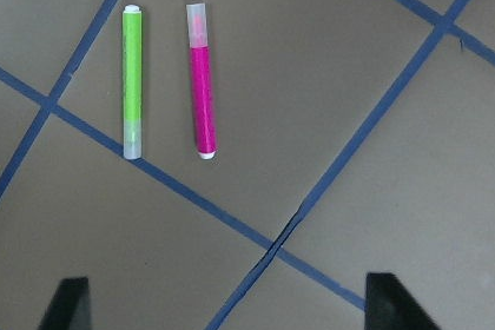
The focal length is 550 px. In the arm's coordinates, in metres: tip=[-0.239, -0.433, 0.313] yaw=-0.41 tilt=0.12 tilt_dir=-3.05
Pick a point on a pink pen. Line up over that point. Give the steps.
Pink pen: at (197, 11)
Going straight down, the gripper lands at: (239, 102)
Gap right in the picture ≈ -0.033 m
Gap up in the picture ≈ 0.079 m
Picture right, in the arm's axes = (cos(yaw), sin(yaw)) = (cos(-0.41), sin(-0.41)) = (0.917, -0.399)
Picture up, in the arm's axes = (-sin(yaw), cos(yaw)) = (0.399, 0.917)
Move = gap right * picture right + gap up * picture up = -0.033 * (0.917, -0.399) + 0.079 * (0.399, 0.917) = (0.001, 0.086) m
New position = tip + move = (-0.239, -0.433) + (0.001, 0.086) = (-0.238, -0.347) m
Distance to move = sqrt(0.001^2 + 0.086^2) = 0.086 m
Lined up to begin with (within 0.02 m)? 0.086 >= 0.02, so no
